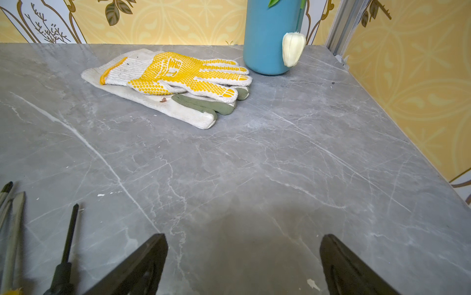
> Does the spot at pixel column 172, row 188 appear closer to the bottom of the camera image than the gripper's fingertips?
No.
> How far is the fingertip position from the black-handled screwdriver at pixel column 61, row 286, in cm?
13.8 centimetres.
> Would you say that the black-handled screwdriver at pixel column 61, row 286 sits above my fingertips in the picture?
No.
